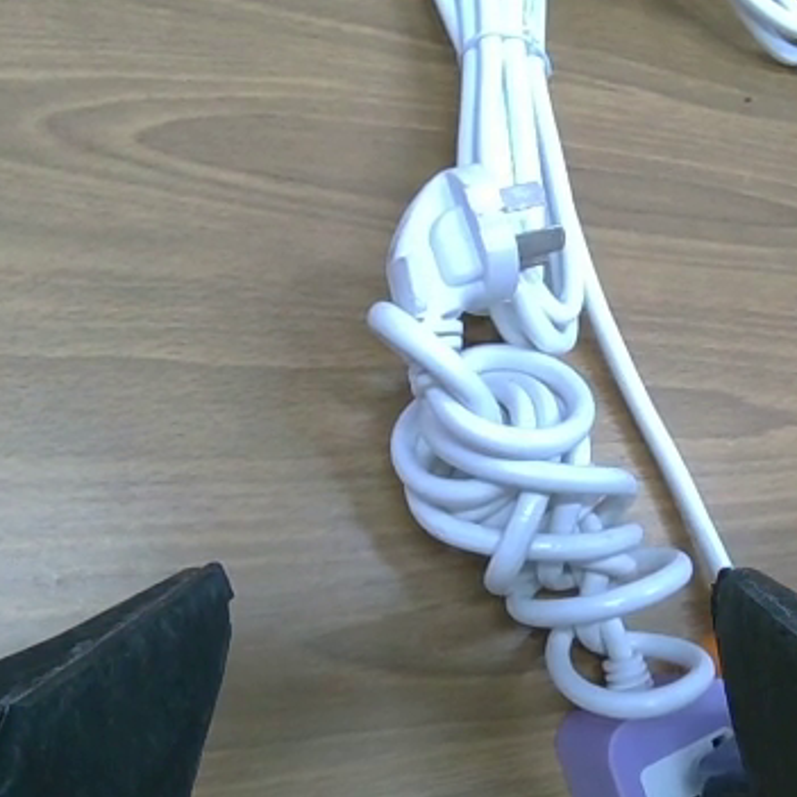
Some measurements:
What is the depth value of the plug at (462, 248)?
8.6 in.
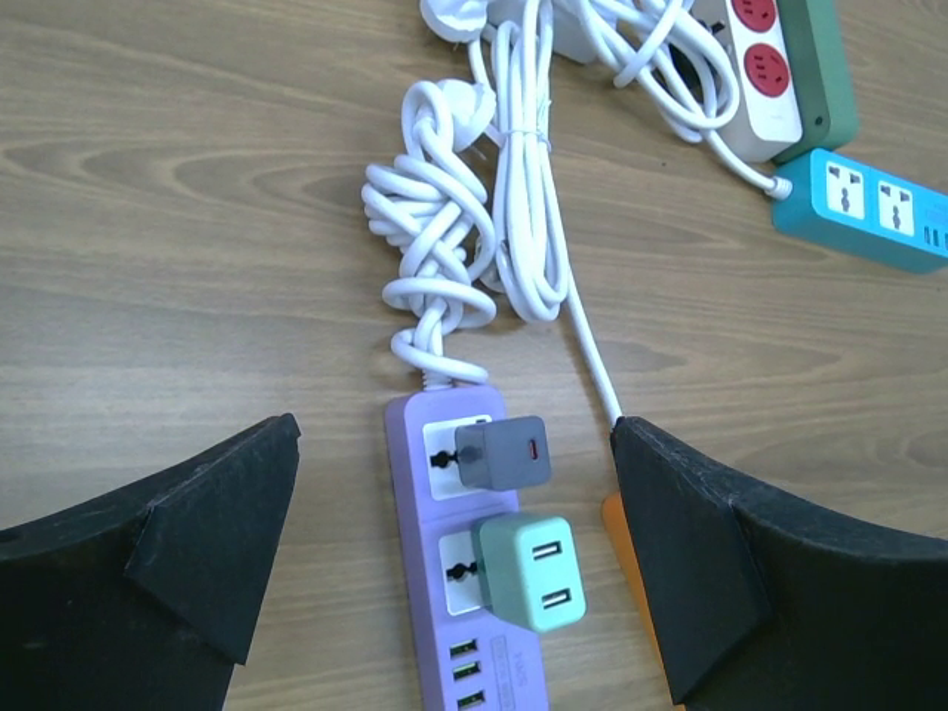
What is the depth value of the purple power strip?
9.9 in.
